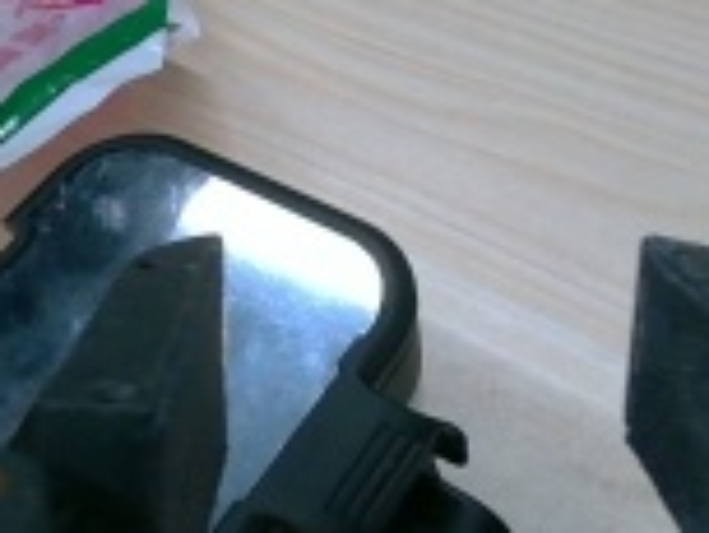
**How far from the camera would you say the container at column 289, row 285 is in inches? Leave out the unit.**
6.3

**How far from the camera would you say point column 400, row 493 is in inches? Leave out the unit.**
5.3

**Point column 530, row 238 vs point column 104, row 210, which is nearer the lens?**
point column 104, row 210

